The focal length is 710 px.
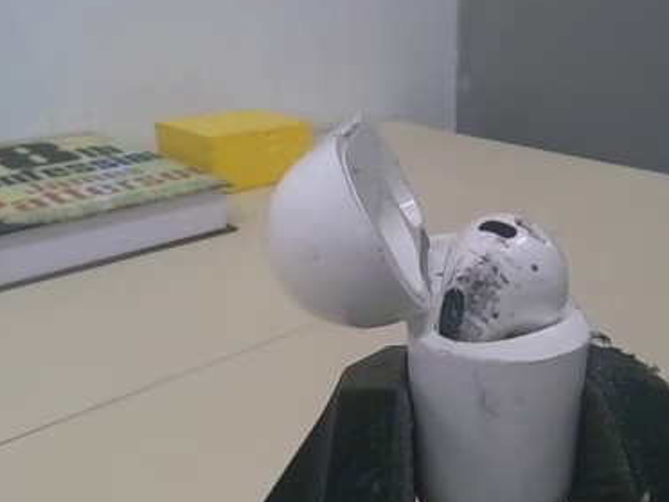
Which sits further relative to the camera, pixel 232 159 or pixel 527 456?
pixel 232 159

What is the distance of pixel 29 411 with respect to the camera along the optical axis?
298 mm

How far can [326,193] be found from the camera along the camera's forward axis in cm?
7.1

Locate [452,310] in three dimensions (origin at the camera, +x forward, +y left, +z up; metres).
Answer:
(0.072, -0.012, -0.006)

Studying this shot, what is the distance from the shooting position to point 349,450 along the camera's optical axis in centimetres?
6.6

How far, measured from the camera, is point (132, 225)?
1.514ft

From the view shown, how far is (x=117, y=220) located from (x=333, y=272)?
405 mm

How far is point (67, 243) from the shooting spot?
439 millimetres

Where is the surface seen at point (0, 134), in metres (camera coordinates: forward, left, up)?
(0.625, 0.269, 0.094)

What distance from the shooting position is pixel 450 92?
0.909 metres

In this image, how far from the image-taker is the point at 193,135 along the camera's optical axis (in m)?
0.591

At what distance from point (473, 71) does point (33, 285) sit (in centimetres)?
62.6

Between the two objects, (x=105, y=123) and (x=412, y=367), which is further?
(x=105, y=123)

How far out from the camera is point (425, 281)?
0.074m

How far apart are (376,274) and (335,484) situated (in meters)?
0.021

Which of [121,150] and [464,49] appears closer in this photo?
[121,150]

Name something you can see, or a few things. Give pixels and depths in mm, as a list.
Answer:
- seated earbud [499,279]: 71 mm
- case [486,454]: 72 mm
- lid [330,229]: 71 mm

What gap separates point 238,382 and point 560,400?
0.249 metres
